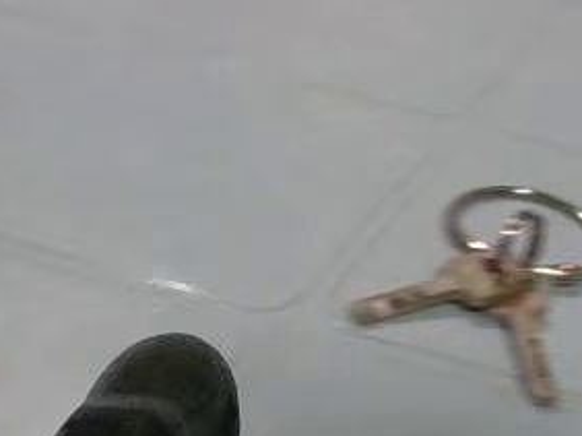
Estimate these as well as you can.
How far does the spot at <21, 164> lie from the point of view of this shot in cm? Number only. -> 21.8
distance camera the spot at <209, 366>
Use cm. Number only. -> 9.5
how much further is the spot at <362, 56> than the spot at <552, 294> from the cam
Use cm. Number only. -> 11.3
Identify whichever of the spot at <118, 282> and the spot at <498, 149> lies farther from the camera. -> spot at <498, 149>
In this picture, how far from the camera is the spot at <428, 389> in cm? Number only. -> 16.2
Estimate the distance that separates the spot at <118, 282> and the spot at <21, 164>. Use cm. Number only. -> 5.5
